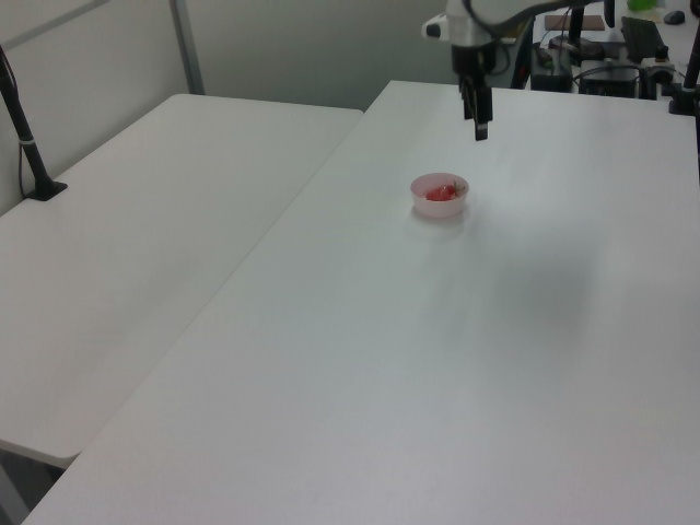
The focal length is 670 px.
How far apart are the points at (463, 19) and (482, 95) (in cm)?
12.9
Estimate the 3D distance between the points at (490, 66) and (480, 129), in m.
0.11
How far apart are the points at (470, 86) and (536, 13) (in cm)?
23.5
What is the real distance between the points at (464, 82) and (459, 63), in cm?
5.8
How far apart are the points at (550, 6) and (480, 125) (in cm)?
27.8
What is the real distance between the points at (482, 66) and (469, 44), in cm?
4.8
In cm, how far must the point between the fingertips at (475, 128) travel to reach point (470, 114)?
4.4
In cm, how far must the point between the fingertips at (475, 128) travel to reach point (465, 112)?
4.7
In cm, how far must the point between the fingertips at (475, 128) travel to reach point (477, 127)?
5.6
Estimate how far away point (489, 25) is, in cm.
97.5
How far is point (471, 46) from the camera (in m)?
1.11
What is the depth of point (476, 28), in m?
1.08
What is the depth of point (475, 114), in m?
1.17
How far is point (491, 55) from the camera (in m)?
1.13
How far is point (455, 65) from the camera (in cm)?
114.7
